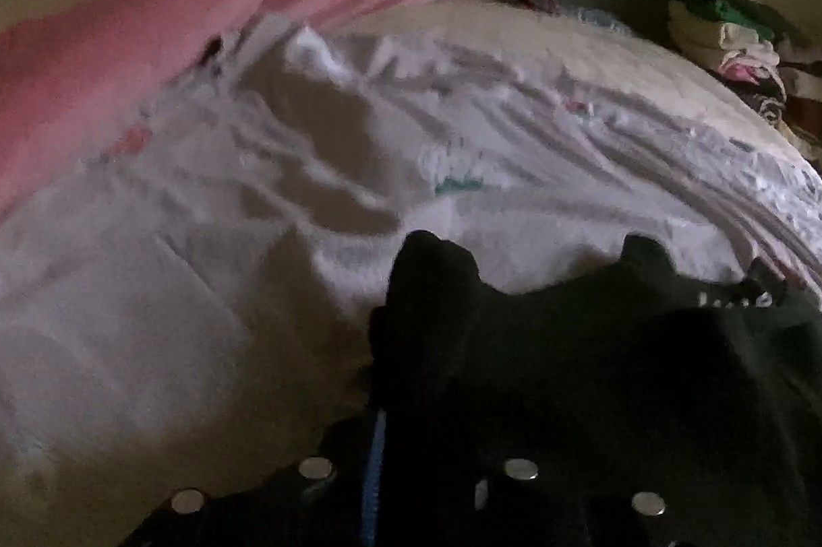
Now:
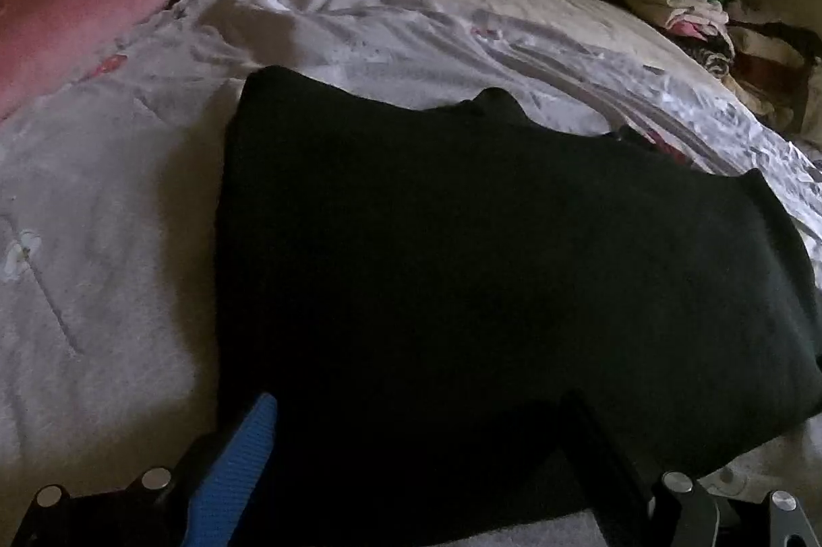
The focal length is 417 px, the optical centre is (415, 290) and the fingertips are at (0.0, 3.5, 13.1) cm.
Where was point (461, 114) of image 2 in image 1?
[632, 300]
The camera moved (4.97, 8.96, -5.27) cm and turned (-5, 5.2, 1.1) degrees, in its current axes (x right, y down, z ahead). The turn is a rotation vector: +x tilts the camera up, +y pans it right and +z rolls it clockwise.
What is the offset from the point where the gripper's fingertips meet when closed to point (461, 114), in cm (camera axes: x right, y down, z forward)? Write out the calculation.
Same point in image 1: (632, 300)
Lens distortion: too large to triangulate
Estimated depth ≈ 23.2 cm
Right of the camera ≈ 2.7 cm
Down from the camera ≈ -10.5 cm
From the fingertips = (right, down, depth) - fingertips = (2.7, -10.5, 23.2) - (0.0, 3.5, 13.1) = (2.7, -14.0, 10.1) cm
Is that point where the fingertips would close? no
